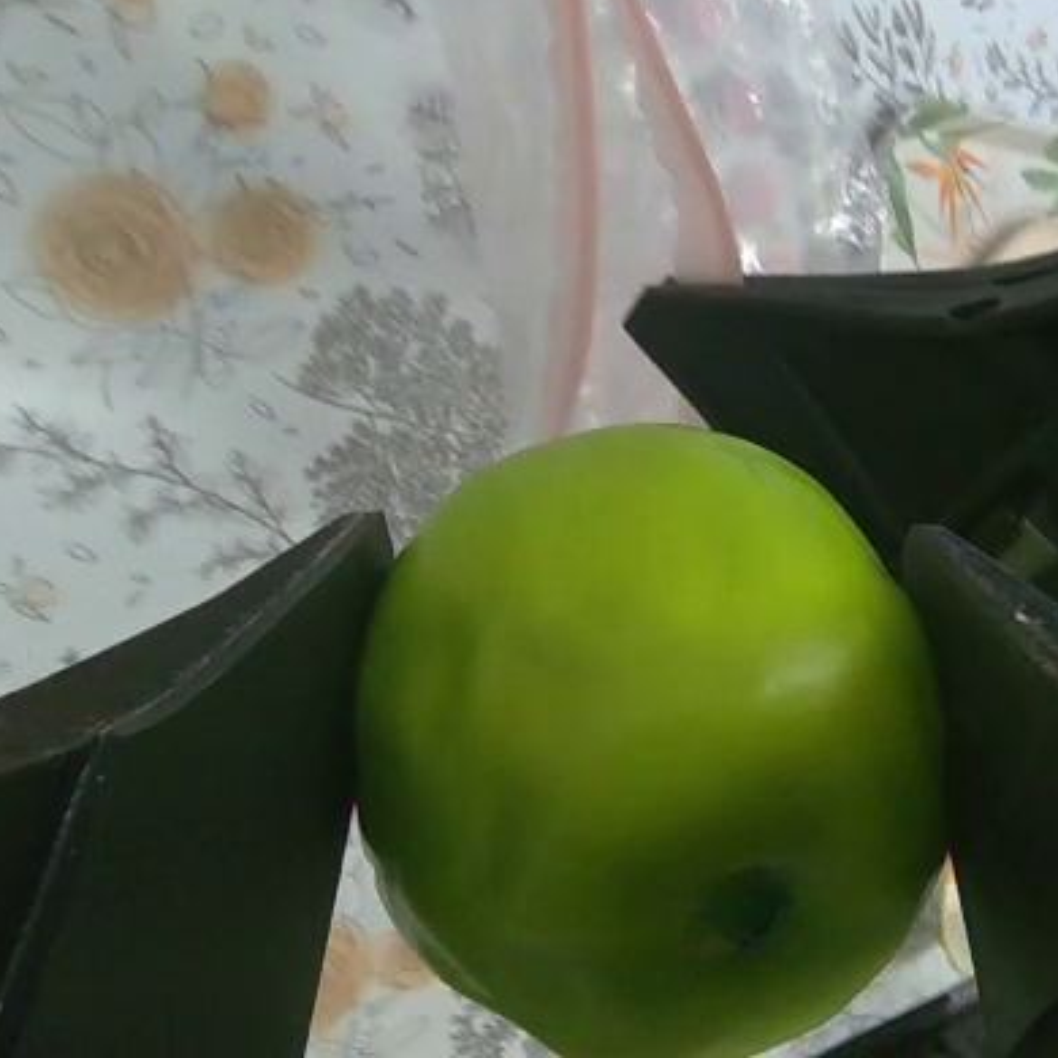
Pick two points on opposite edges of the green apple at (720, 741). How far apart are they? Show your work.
Real size ~ 6.3 cm
Opposite edges: (359, 741), (939, 741)
Apparent size = 939 - 359 = 580 px
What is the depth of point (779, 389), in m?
0.215
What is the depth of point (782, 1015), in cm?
10.8
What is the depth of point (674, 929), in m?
0.101
